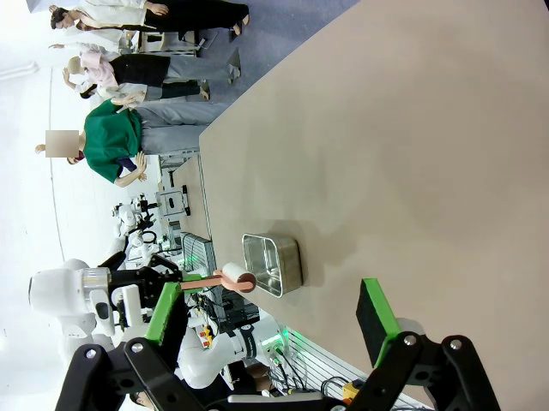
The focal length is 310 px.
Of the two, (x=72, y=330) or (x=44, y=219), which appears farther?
(x=44, y=219)

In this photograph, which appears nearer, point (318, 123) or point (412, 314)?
point (412, 314)

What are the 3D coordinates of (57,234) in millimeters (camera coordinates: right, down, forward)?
(-3020, 327, 3580)

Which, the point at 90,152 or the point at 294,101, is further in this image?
the point at 90,152

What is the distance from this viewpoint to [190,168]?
8.014 ft

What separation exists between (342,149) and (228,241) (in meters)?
0.64

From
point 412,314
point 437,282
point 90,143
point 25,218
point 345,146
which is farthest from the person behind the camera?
point 25,218

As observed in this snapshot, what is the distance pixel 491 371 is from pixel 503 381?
23 millimetres

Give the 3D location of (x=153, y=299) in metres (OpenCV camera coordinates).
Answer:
(-0.226, 0.165, 0.535)

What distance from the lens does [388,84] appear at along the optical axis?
0.37m

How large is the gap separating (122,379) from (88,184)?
14.918 feet

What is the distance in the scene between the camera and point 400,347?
0.09m

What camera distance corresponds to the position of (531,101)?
208 mm

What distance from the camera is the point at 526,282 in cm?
23.7

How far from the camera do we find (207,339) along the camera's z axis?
2.12 metres

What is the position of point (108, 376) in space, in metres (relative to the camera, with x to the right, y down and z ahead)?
(-0.058, 0.057, 0.086)

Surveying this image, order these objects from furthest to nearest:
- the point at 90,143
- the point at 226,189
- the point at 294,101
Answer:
1. the point at 90,143
2. the point at 226,189
3. the point at 294,101

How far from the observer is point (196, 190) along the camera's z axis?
2.34 m

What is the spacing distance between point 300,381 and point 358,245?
80.9 cm

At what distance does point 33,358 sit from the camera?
322.2 centimetres

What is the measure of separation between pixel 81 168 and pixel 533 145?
4684 millimetres

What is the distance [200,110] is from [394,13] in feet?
5.97

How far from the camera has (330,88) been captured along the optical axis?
468mm
